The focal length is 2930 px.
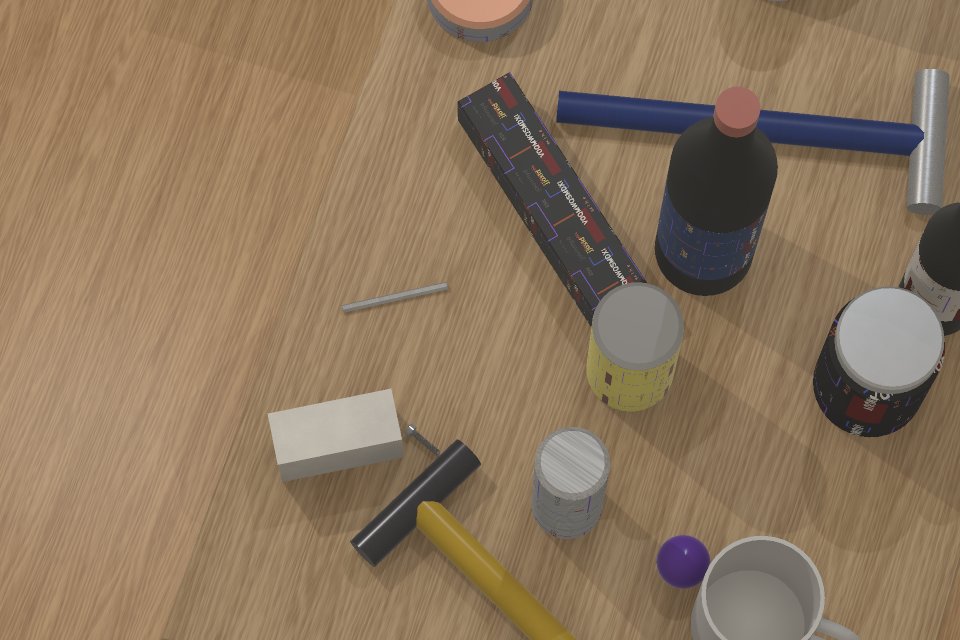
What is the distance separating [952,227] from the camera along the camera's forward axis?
2.064 m

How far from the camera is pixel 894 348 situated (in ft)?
6.856

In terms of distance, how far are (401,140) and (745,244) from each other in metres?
0.300

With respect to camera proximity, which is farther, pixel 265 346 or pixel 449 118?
pixel 265 346

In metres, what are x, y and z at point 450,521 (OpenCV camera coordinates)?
(-0.022, 0.148, 2.160)

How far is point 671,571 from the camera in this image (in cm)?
213.9

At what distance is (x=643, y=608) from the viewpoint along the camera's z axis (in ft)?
7.105

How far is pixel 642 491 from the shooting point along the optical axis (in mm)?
2191

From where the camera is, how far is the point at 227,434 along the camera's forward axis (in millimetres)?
2999

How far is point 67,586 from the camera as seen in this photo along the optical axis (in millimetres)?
2952

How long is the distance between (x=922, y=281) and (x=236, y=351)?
1056 millimetres

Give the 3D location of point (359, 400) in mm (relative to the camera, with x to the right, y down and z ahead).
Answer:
(-89, 59, 2156)

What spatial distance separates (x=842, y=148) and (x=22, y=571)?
3.575 feet

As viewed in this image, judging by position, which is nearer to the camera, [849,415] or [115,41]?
[849,415]

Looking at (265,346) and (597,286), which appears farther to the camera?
(265,346)

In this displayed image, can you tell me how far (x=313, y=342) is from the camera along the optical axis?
87.57 inches

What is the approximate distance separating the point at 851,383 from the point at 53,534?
1.126 metres
